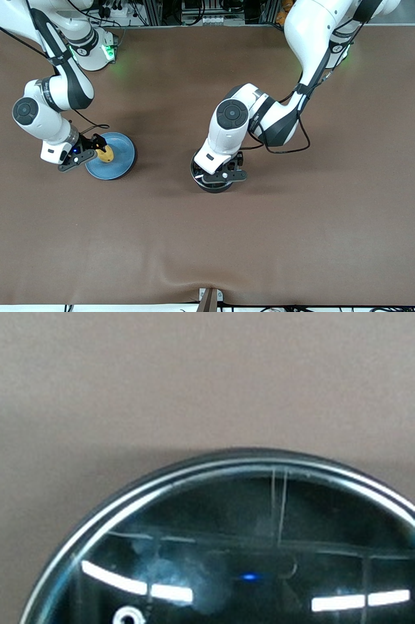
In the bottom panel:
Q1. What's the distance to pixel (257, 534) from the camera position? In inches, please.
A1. 8.8 in

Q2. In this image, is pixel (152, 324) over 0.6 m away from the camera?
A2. Nope

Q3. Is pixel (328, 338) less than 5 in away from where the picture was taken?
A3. Nope

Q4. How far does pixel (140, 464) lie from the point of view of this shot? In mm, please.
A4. 295 mm

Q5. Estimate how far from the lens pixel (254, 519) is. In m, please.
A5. 0.223 m

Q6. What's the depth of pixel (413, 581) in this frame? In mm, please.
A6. 218 mm

